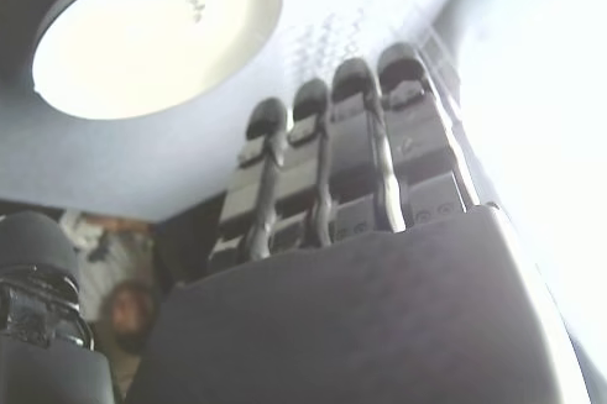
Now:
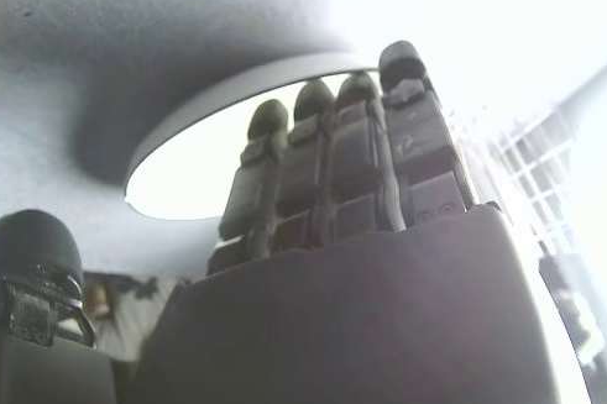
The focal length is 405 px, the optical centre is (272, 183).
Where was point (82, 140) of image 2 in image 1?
out of view
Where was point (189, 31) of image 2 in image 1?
out of view
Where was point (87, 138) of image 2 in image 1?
out of view
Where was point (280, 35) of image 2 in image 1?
out of view
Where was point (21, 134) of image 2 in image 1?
out of view
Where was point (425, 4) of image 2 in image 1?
out of view
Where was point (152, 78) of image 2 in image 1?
out of view
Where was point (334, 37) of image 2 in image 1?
out of view
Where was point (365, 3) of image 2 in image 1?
out of view
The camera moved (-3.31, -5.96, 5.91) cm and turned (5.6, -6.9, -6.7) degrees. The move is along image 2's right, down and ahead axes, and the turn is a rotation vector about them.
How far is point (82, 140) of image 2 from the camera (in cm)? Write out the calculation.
Same point in image 1: out of view, so can't triangulate
Depth ≈ 21.7 cm
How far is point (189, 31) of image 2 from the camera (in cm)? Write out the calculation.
Same point in image 1: out of view, so can't triangulate
Depth ≈ 17.1 cm
